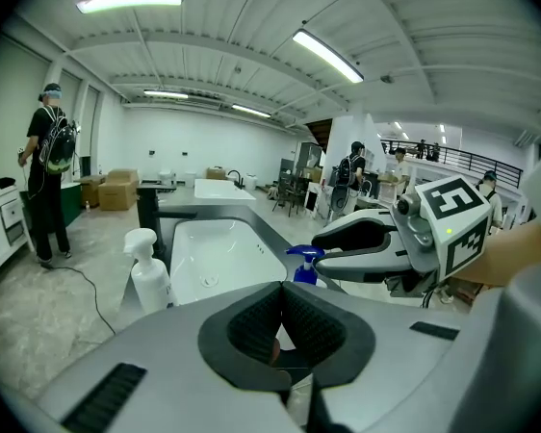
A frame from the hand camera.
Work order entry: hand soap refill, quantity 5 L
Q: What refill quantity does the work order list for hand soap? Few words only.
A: 5 L
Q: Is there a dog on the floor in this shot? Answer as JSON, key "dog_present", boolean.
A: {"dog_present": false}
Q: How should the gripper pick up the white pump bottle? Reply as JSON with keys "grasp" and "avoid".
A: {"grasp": "close around the body below the neck and keep it upright", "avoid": "pressing down on the pump head"}
Q: depth of the spray bottle near (304, 277)
A: approx. 17.3 cm
Q: Camera distance of the sink near (223, 255)?
A: approx. 57.5 cm
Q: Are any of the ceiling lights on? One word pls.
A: Yes
Q: What's the camera depth reading for the pump bottle near (149, 275)?
A: approx. 14.9 cm
